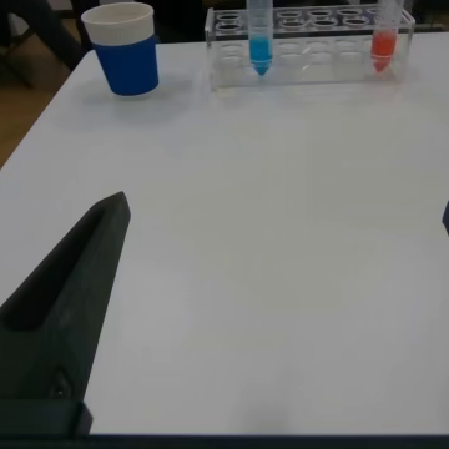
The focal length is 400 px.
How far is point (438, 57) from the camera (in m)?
0.549
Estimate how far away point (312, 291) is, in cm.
26.9
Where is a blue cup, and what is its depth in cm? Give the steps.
Location: (135, 48)
Opposite edges: (97, 51), (155, 46)
Span in pixels = sqrt((155 - 97)^2 + (51 - 46)^2) = 58 px
Actual span ≈ 6.3 cm
Depth = focal length * actual span / span in pixels = 400 * 6.3 / 58 = 43.4 cm
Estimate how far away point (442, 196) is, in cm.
33.6
